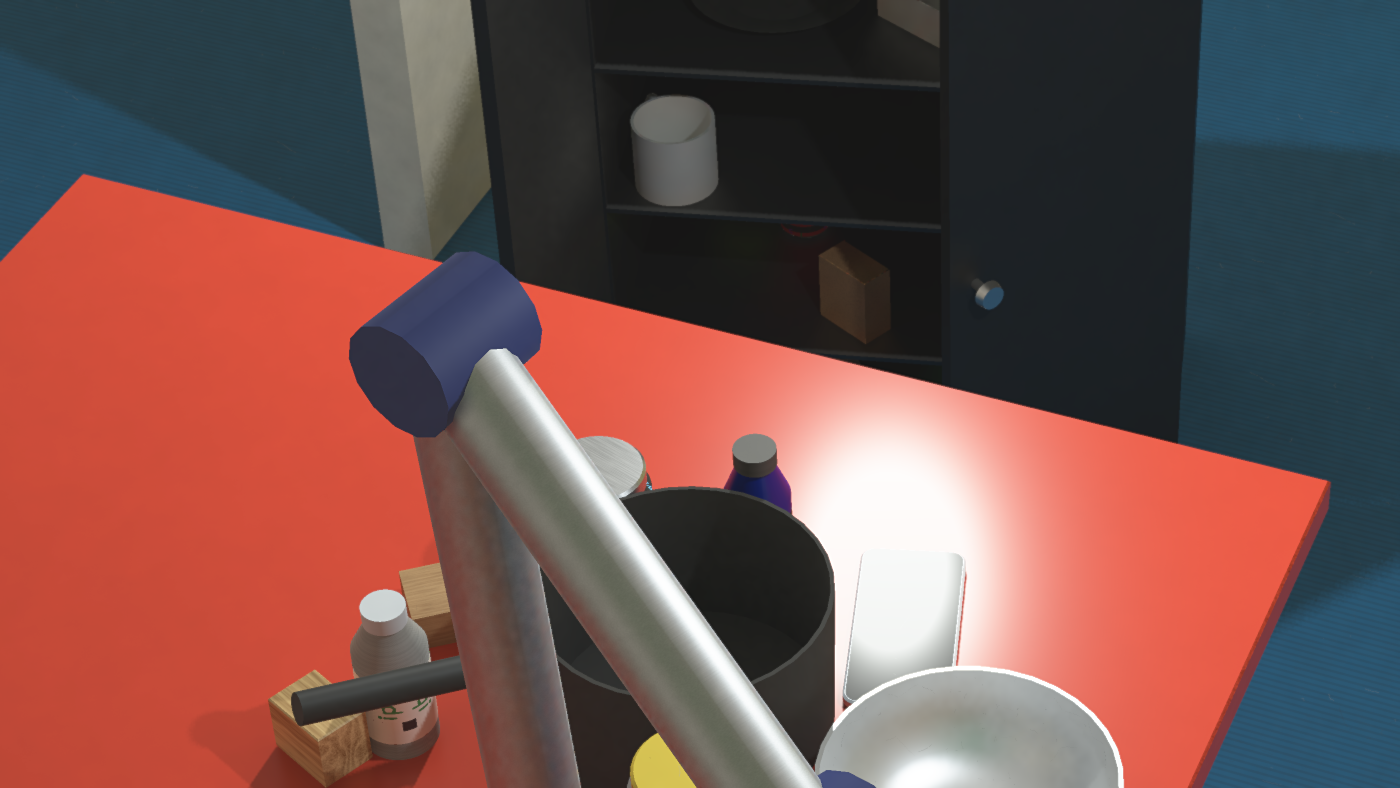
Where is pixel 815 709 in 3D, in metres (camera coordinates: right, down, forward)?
(0.075, 0.205, 2.234)

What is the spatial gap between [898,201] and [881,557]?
1088 mm

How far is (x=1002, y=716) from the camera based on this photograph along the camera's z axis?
2.248m

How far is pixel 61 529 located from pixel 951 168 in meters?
0.974

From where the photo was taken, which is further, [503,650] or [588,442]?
[588,442]

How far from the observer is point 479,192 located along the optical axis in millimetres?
4045

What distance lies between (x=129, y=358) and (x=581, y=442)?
17.60 inches

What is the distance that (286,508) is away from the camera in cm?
248.5

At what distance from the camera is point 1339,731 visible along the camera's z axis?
131.44 inches

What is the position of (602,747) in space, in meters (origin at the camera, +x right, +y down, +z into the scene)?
(-0.063, 0.228, 2.211)

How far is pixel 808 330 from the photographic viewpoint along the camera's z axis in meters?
3.566

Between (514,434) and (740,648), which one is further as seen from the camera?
(740,648)

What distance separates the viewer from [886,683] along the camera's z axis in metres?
2.238

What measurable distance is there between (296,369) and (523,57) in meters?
0.591

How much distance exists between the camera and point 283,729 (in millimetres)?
2280

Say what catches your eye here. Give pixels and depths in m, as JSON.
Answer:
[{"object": "phone", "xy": [903, 617], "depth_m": 2.356}, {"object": "block", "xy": [321, 740], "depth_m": 2.245}]

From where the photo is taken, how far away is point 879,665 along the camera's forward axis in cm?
232.2

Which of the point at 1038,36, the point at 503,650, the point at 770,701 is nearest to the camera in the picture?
the point at 503,650
